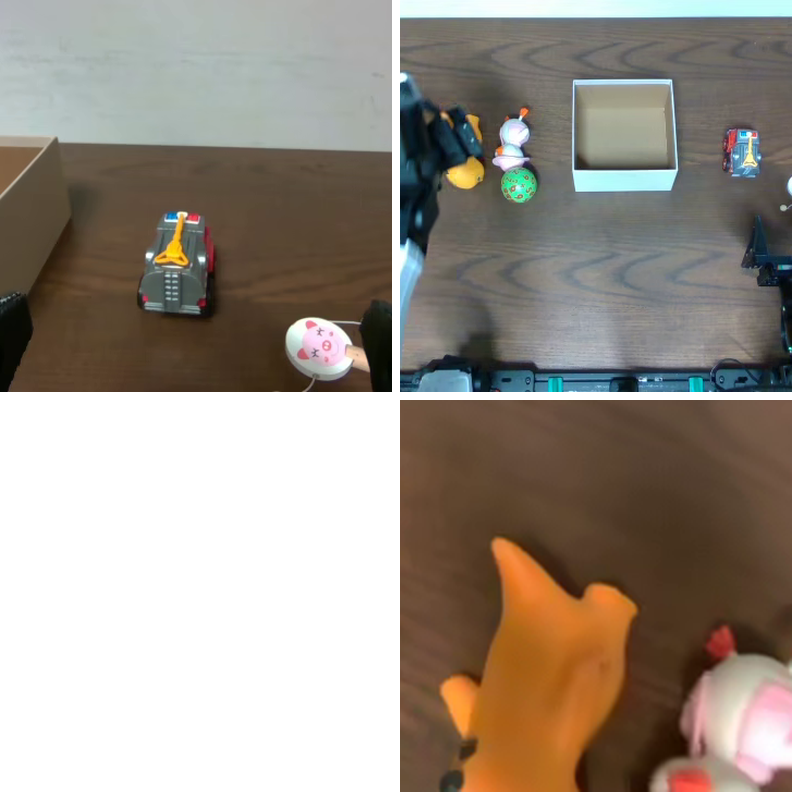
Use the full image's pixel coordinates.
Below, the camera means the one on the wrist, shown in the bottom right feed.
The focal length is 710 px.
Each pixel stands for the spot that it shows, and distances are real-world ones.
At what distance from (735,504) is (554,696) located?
189mm

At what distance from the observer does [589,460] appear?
42.1 centimetres

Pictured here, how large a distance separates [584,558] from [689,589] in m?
0.060

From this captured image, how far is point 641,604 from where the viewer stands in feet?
1.275

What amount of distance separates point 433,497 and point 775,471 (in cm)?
20.6

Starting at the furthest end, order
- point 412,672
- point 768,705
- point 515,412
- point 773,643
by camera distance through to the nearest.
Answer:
point 515,412 → point 773,643 → point 412,672 → point 768,705

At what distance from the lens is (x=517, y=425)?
0.424 meters

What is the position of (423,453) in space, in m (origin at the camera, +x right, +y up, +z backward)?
(-0.101, 0.083, -0.407)

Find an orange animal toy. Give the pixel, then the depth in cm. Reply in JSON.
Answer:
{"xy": [525, 731], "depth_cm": 29.0}

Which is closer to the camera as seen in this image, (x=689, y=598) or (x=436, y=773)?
(x=436, y=773)

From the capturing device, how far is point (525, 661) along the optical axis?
304 mm

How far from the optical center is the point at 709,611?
1.289 feet

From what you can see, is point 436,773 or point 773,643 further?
point 773,643

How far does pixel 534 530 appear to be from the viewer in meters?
0.397

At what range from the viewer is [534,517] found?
0.401m

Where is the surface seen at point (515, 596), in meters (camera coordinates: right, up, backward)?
(-0.037, 0.000, -0.318)

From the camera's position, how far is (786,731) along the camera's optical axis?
32.0cm
